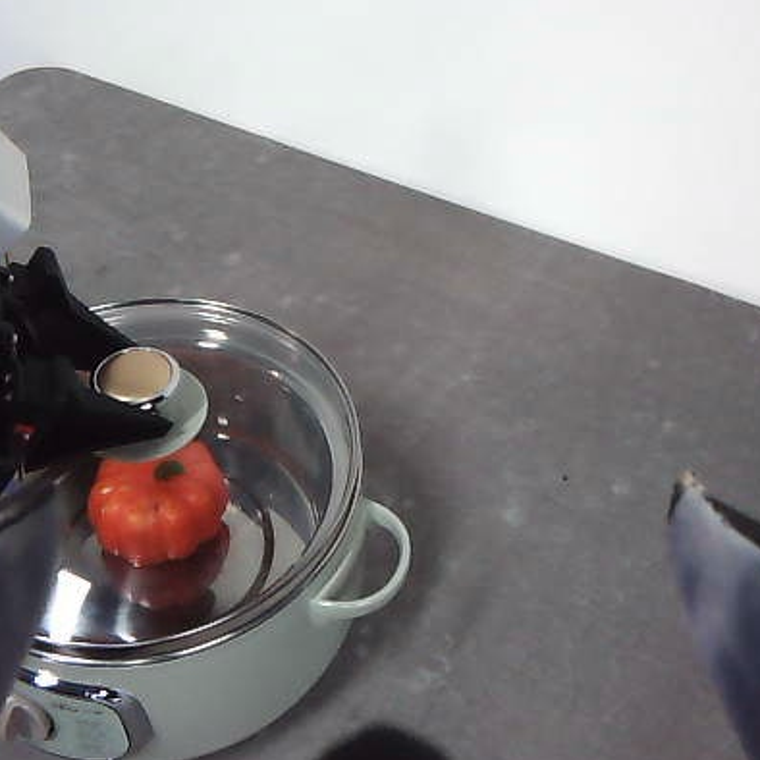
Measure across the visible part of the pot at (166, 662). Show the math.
Physical size ≈ 25.8 cm
Edges: (183, 759), (259, 316)
Size in the image = √((259 - 183)² + (759 - 316)²) = 449 px
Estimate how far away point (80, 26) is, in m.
1.015
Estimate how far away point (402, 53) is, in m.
0.845
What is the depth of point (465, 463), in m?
0.670
